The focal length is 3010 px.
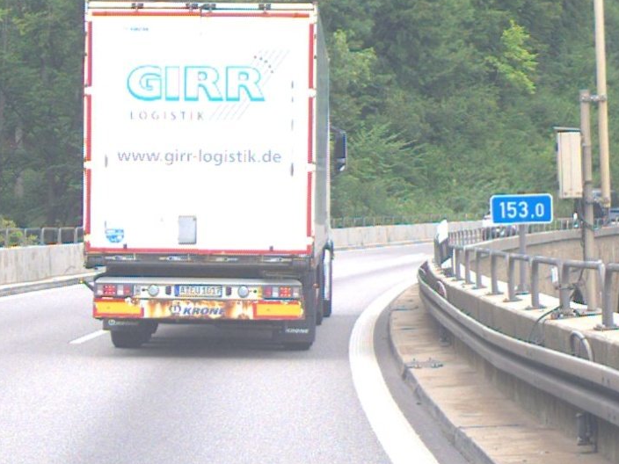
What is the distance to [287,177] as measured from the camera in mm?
32208

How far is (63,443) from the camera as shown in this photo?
20399 millimetres

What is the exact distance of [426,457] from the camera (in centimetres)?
1938

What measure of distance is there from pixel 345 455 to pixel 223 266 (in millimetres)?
16517

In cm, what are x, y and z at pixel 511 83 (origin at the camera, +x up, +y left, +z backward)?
(131, -179, -2692)

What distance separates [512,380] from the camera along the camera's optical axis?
2594 cm

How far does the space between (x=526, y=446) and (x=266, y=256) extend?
13.9 meters

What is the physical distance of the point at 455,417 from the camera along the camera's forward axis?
23188 millimetres

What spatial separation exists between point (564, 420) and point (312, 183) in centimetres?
1163

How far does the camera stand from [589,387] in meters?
18.1

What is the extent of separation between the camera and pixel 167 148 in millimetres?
32291

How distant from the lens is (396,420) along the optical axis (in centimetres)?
2299

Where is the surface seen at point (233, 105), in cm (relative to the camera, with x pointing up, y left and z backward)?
(135, 81, -3224)

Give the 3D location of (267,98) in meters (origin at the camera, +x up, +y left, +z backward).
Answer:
(1.41, 0.45, -32.21)

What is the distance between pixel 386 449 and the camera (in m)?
20.1
